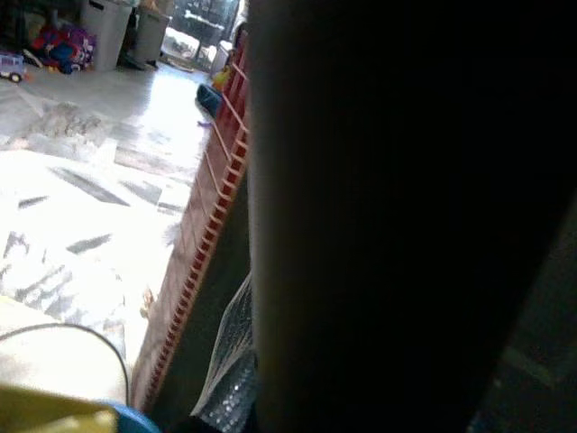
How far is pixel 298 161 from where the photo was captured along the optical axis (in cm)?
6.6

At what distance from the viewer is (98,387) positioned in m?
0.82

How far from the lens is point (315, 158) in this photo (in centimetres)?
6.5

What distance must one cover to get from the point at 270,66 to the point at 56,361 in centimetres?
99.1

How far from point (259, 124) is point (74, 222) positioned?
1.37 m

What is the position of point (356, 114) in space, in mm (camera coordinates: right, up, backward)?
(11, 16, -62)

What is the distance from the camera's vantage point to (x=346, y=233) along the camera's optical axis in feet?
0.21

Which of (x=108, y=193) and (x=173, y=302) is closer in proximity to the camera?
(x=173, y=302)

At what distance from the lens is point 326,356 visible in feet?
0.23

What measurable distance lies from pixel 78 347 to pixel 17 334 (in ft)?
0.44

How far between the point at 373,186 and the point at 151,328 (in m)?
0.78

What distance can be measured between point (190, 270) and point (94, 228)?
90.0 centimetres

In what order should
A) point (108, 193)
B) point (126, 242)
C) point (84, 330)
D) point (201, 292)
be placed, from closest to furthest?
point (201, 292) < point (84, 330) < point (126, 242) < point (108, 193)

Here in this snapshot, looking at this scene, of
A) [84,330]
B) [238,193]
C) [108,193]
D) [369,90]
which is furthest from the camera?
[108,193]

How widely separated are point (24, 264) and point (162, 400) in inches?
25.55

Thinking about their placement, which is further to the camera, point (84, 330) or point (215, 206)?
point (84, 330)

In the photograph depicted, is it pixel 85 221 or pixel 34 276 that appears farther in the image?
pixel 85 221

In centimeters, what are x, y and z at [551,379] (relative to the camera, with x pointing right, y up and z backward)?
(29.7, -18.9, -41.8)

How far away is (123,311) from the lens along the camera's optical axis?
3.312 ft

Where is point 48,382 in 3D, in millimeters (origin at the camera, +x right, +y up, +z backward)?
(-511, -364, -786)

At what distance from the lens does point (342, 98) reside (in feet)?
0.20

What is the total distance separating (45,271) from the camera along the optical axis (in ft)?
3.35

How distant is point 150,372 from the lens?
66.7 centimetres
